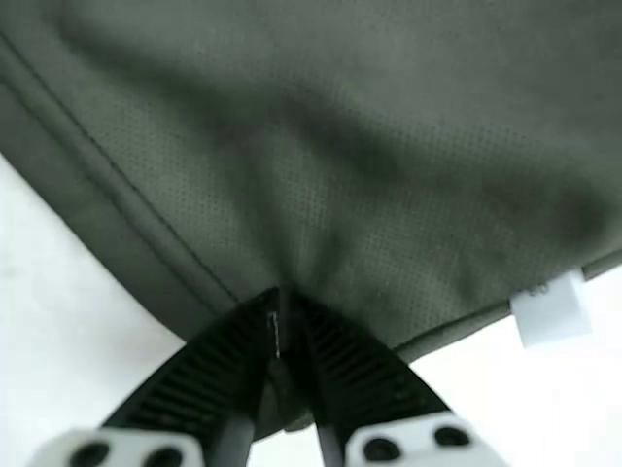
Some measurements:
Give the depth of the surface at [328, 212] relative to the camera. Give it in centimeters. Approximately 11.5 cm
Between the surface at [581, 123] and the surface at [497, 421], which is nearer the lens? The surface at [581, 123]
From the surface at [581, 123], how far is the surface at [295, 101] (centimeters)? Approximately 6.8 cm
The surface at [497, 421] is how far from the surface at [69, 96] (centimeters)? Approximately 14.9 cm
